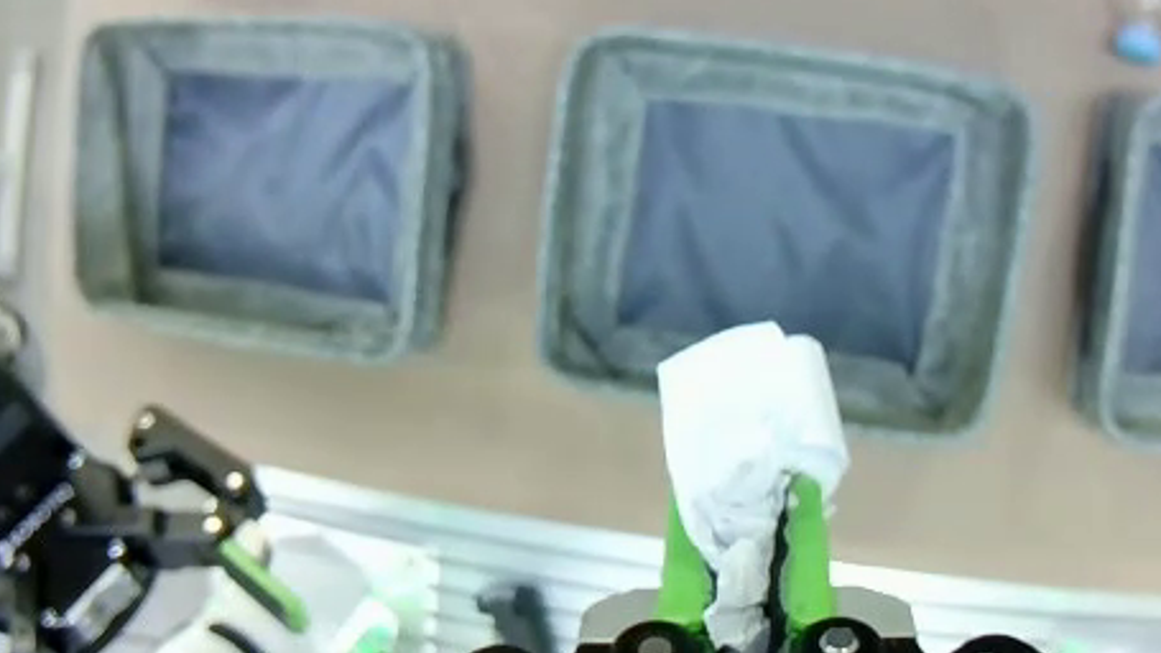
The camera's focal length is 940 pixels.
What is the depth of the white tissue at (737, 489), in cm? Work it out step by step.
Physical size: about 2.7 cm
Endpoints: (676, 504), (847, 463)
Size in pixels = sqrt((847 - 676)^2 + (504 - 463)^2) = 176 px
Distance from the camera = focal length * physical size / size in pixels = 940 * 2.7 / 176 = 14.4 cm
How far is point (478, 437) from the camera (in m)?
0.667
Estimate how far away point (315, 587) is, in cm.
78.8
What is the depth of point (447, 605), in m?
0.842
